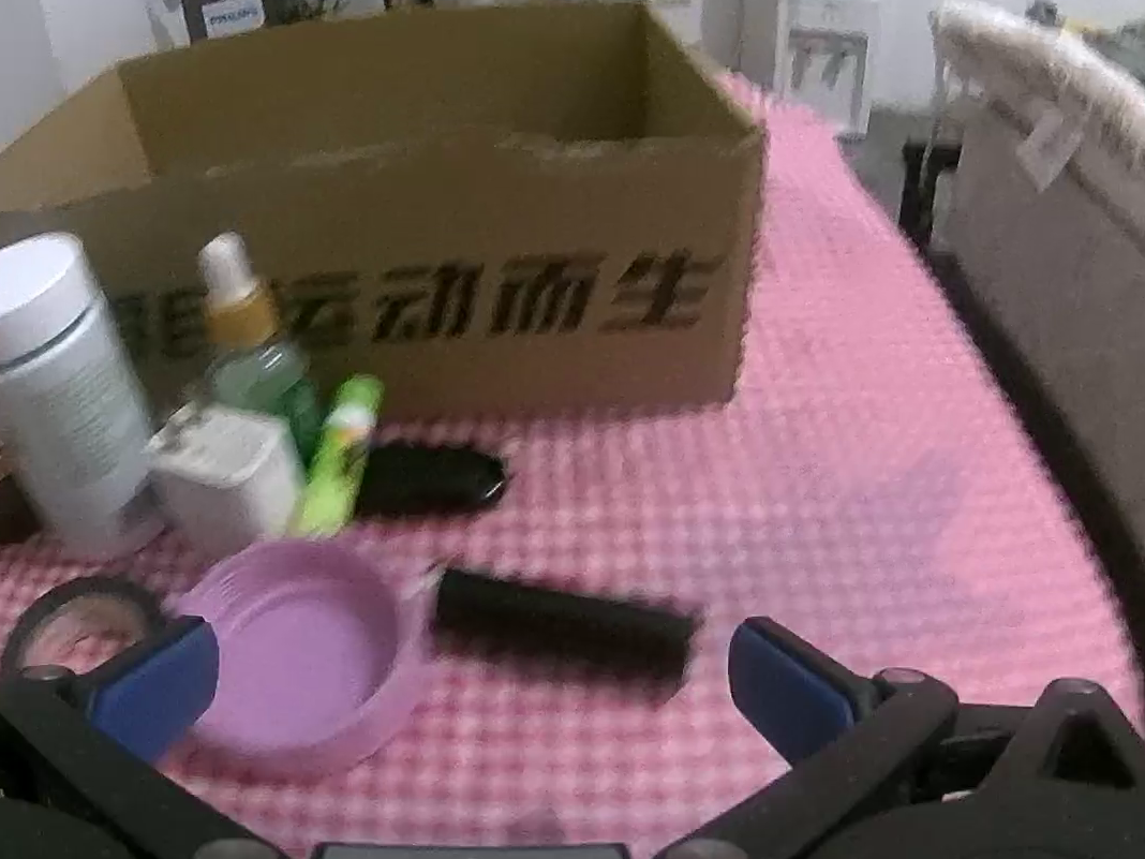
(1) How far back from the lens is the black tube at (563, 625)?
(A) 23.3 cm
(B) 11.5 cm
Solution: (A) 23.3 cm
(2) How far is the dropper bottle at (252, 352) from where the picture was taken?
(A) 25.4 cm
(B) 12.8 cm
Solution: (A) 25.4 cm
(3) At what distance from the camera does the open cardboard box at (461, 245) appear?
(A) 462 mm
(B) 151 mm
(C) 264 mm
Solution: (C) 264 mm
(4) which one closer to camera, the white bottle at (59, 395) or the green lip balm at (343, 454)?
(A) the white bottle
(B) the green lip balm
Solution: (A) the white bottle
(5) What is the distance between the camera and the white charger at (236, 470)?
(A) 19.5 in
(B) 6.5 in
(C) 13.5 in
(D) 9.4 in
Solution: (D) 9.4 in
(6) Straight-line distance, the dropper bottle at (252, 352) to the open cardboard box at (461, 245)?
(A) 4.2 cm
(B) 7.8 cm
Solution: (B) 7.8 cm
